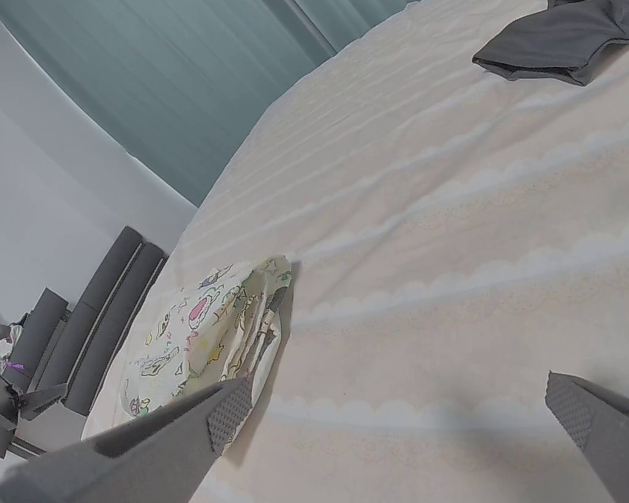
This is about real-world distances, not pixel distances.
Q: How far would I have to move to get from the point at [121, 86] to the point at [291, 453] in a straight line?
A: 90.6 inches
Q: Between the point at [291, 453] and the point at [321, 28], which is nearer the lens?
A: the point at [291, 453]
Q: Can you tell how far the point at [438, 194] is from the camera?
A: 9.0 inches
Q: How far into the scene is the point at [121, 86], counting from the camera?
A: 69.2 inches
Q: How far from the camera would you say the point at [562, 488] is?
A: 3.2 inches
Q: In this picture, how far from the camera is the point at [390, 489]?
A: 5.4 inches
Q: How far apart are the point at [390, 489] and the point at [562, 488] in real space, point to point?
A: 3.2 inches
